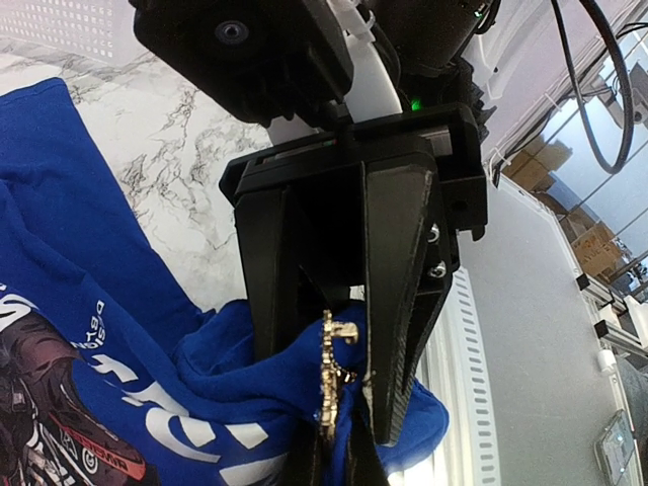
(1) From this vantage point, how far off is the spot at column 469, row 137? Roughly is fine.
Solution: 4 in
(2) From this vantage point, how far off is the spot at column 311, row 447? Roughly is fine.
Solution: 3 in
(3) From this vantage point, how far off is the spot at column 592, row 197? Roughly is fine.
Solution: 98 in
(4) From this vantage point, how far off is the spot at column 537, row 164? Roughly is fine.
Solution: 92 in
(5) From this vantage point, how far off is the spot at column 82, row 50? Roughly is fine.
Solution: 11 in
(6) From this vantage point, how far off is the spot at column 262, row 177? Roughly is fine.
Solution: 5 in
